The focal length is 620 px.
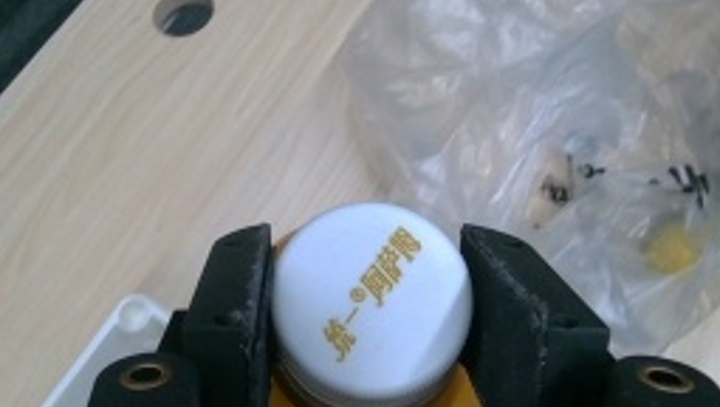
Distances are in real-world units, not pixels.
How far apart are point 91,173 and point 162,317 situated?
0.577ft

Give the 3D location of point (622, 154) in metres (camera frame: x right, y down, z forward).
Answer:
(0.158, -0.029, 0.386)

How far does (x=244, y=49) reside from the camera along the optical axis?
0.47 metres

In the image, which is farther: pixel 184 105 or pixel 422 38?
pixel 184 105

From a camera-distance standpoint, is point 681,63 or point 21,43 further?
point 21,43

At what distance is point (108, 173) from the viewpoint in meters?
0.43

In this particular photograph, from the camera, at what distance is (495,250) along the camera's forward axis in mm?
95

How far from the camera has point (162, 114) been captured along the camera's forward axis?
17.52 inches

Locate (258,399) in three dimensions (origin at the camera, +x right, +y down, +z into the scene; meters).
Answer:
(-0.013, 0.025, 0.075)

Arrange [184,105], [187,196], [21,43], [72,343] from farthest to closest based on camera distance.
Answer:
[21,43]
[184,105]
[187,196]
[72,343]

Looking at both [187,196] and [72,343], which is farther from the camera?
[187,196]

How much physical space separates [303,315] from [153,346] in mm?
261

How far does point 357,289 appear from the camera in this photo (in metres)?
0.09

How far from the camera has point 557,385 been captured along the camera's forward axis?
74mm

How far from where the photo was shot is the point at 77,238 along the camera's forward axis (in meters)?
0.41

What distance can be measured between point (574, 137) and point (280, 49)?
221 mm

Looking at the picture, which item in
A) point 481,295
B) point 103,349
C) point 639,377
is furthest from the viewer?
point 103,349

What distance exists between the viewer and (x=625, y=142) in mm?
388

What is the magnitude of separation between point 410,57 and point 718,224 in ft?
0.63

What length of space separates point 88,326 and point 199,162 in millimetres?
133

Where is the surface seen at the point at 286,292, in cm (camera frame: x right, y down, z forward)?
(-1.1, 1.3, 8.8)

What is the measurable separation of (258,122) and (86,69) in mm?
150

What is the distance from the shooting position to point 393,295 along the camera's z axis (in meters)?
0.09
